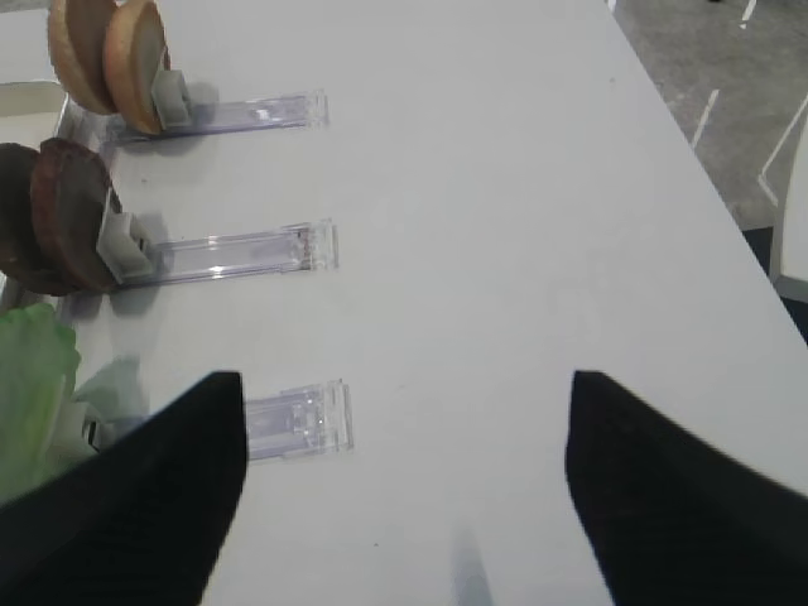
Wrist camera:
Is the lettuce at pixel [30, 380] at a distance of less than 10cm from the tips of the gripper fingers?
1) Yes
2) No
2
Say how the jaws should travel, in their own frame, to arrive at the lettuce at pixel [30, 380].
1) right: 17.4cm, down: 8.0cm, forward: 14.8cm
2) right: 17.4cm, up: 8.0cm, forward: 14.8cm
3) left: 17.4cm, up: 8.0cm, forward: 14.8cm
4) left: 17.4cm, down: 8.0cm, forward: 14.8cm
4
